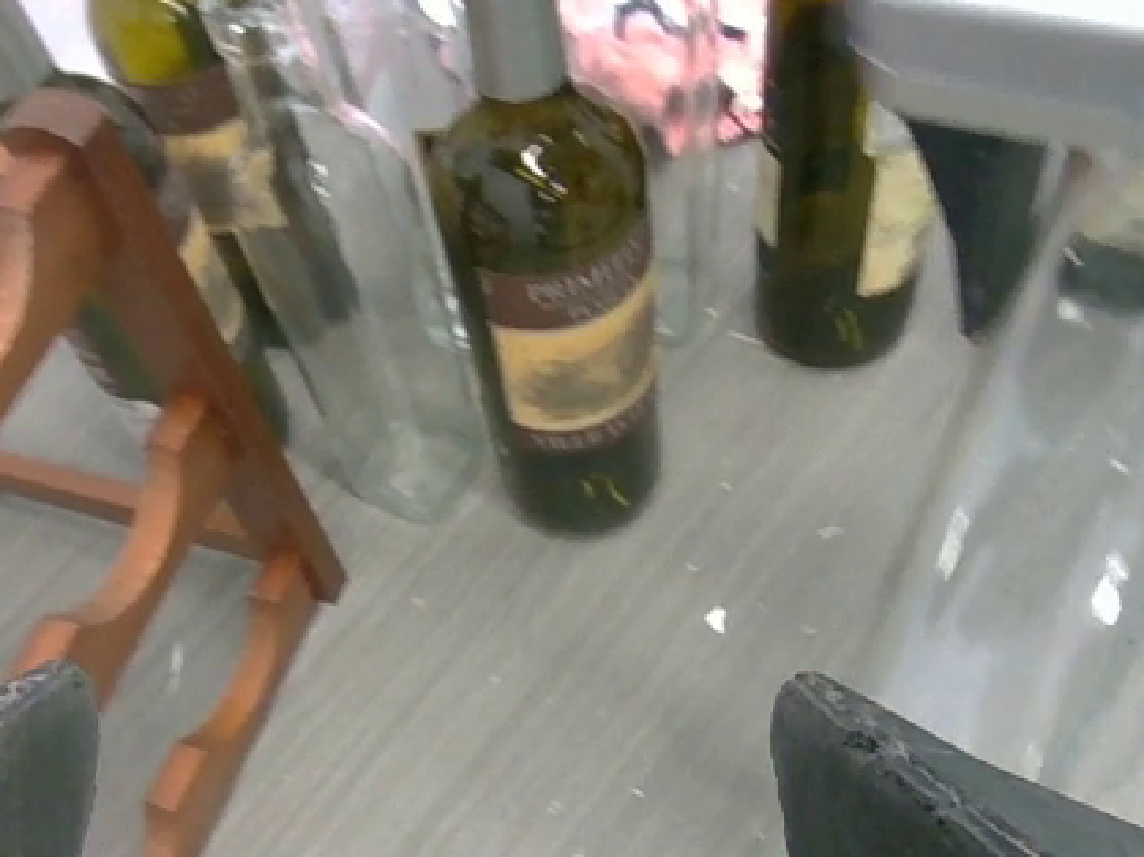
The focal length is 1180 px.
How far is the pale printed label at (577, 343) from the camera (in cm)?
43.0
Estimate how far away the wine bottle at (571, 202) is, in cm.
38.8
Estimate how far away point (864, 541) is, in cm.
50.5
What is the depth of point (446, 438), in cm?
52.6
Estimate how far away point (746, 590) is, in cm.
50.5
